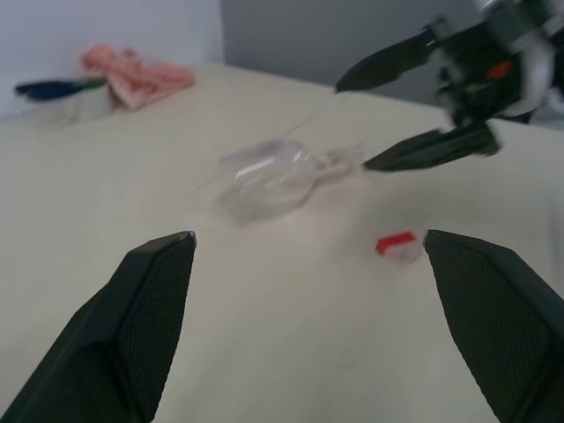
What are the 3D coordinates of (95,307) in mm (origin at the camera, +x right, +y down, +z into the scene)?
(-34, 17, 63)

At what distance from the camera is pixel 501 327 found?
69 millimetres

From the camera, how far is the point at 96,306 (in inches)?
2.49

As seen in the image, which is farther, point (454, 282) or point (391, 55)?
point (391, 55)

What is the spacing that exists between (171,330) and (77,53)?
2.133ft

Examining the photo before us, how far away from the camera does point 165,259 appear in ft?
0.260

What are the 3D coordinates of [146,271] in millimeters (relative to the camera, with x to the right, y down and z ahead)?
(-28, 12, 71)

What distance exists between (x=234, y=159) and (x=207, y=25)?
24.63 inches

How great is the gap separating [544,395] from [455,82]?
200 mm

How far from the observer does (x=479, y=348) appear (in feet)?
0.249

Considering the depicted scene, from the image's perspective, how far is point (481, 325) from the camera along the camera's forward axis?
75 millimetres

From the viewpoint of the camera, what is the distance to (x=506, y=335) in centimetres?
6.8

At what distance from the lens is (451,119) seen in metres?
0.226

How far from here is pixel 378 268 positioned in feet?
0.909

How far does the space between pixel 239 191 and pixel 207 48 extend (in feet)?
2.095

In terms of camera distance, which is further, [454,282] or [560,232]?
[560,232]

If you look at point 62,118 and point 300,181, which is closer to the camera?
point 300,181

